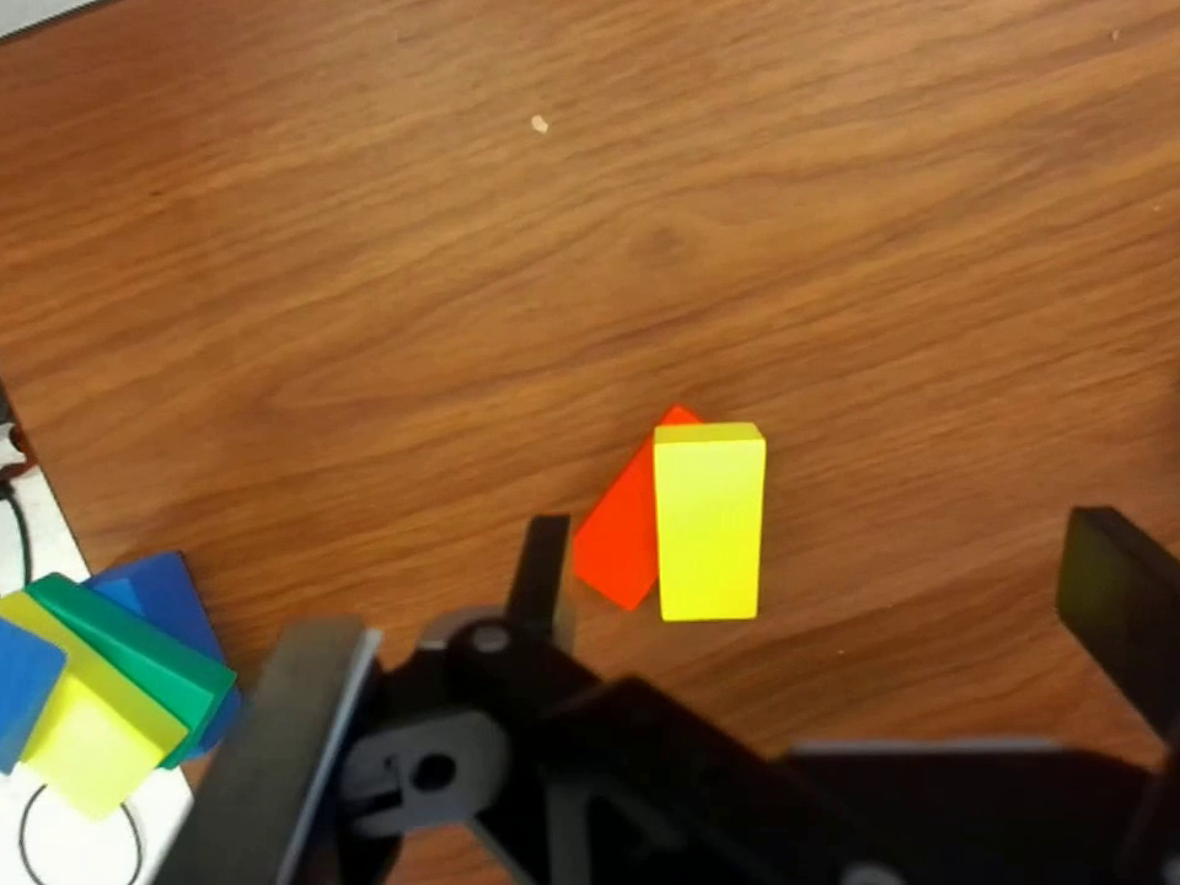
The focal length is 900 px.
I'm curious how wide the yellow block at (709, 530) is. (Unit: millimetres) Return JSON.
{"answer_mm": 29}

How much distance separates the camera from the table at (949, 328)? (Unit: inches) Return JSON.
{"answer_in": 11.1}

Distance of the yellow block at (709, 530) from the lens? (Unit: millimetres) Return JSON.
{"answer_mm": 252}

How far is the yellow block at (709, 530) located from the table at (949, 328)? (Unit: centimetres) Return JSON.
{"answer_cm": 10.1}

